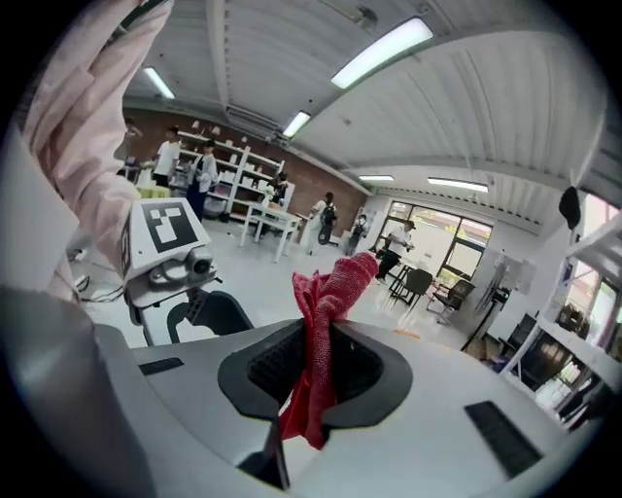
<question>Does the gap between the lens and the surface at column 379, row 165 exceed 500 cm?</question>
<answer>No</answer>
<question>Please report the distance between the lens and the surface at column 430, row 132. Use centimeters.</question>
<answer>165.0 cm</answer>
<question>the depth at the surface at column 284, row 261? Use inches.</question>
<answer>99.7 in</answer>
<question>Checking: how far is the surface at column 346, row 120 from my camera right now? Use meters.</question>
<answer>2.290 m</answer>
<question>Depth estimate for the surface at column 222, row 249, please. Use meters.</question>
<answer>2.004 m</answer>
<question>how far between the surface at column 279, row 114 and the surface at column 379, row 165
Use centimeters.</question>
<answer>271.0 cm</answer>
